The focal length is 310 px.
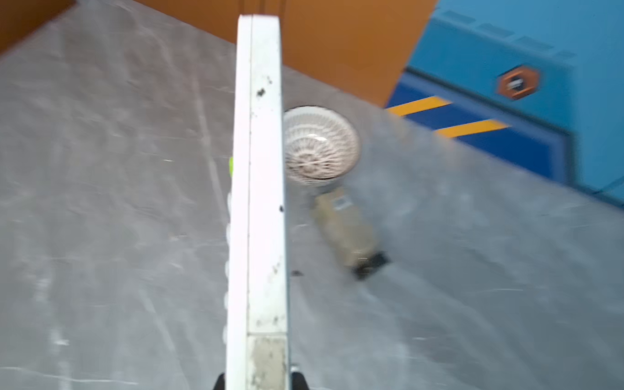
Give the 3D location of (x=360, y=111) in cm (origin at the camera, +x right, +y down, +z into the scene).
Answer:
(7.3, -12.8, 53.8)

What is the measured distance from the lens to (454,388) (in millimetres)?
347

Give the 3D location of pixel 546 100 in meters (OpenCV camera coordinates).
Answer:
(0.294, -0.112, 0.461)

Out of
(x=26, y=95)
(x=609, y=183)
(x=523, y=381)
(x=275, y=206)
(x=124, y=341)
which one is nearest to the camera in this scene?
(x=275, y=206)

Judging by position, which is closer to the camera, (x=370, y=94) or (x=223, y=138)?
(x=223, y=138)

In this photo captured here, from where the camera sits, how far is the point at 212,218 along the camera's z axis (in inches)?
15.11

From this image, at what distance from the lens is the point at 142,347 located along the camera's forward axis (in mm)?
292

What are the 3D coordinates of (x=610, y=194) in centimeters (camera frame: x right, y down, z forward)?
(41.9, 0.2, 52.3)

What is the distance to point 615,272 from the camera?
47.2cm

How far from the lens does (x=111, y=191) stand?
0.372m

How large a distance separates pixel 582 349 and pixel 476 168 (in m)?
0.243

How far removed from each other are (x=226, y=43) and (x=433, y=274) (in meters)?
0.493

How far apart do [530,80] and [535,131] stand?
77 millimetres

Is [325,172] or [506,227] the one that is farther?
[506,227]

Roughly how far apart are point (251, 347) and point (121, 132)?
462 millimetres

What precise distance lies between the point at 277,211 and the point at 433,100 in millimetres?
486

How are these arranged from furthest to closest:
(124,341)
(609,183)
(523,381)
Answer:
(609,183) → (523,381) → (124,341)

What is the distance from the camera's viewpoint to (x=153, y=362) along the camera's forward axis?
11.33 inches

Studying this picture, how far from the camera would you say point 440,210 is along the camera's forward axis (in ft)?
1.528

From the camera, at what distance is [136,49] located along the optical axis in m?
0.514

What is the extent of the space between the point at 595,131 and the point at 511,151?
0.087 meters

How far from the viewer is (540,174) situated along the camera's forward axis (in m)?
0.535

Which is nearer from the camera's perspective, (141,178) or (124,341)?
(124,341)
